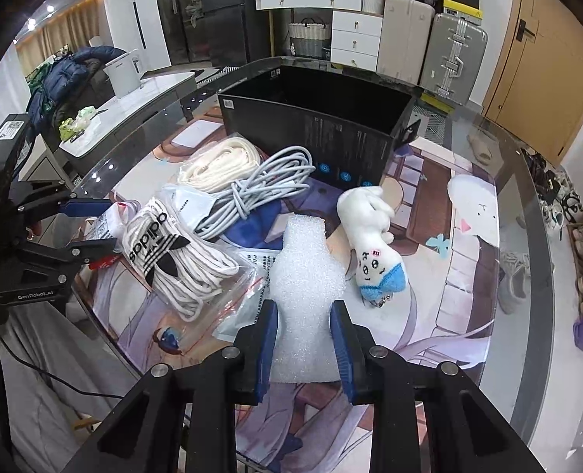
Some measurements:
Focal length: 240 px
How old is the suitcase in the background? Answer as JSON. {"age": null, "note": "can't tell from the photo"}
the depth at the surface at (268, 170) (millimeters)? 187
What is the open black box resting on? The glass-topped table
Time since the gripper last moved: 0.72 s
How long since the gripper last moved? 0.72 s
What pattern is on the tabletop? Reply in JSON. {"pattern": "patchwork of rectangles and rounded shapes"}
